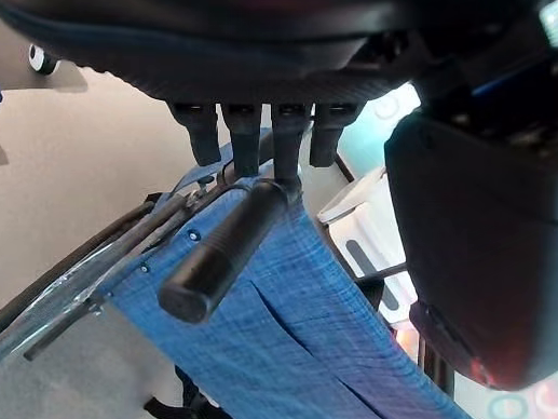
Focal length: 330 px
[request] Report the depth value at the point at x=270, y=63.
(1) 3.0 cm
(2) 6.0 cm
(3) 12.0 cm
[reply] (2)
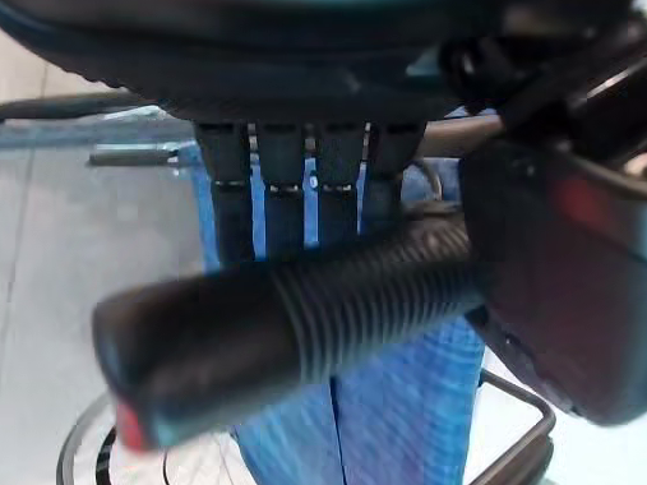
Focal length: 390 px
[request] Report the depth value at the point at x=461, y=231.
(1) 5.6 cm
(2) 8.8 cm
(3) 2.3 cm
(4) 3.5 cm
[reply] (2)
